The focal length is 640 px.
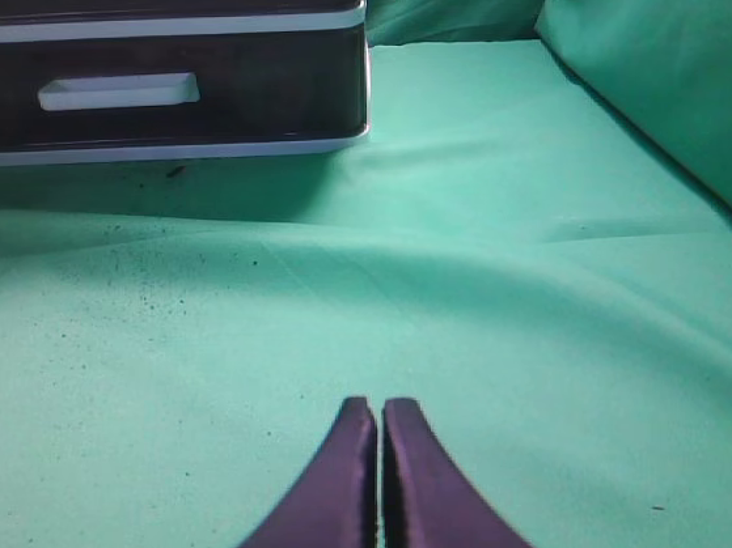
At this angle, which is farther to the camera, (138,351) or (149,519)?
(138,351)

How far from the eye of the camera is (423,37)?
0.664 metres

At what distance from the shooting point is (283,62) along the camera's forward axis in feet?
1.438

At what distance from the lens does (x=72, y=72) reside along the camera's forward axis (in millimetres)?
438

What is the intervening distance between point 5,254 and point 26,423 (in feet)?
0.454

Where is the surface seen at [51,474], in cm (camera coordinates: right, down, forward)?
(-12.9, 8.2, 27.2)

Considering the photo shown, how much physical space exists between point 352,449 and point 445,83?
52.2 centimetres

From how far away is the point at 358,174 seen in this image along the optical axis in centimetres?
45.0

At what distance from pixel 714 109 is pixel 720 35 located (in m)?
0.043

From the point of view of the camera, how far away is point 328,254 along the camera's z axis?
0.368 meters

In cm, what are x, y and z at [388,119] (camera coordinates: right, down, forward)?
(1.8, -12.8, 52.5)

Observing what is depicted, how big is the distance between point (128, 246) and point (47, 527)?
17.7 cm

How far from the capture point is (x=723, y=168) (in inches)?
15.29

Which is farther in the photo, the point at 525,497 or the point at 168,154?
the point at 168,154

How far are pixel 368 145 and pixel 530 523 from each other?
1.018 feet

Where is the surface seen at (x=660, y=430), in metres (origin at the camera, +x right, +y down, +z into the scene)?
(0.123, 0.066, 0.271)

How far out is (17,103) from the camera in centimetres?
45.4

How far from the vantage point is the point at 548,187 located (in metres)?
0.429

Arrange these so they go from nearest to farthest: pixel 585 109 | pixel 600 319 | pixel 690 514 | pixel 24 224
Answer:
pixel 690 514 < pixel 600 319 < pixel 24 224 < pixel 585 109

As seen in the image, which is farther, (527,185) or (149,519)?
(527,185)

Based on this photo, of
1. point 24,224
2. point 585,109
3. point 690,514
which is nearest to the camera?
point 690,514

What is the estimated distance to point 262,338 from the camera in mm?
324

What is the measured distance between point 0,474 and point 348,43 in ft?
1.046
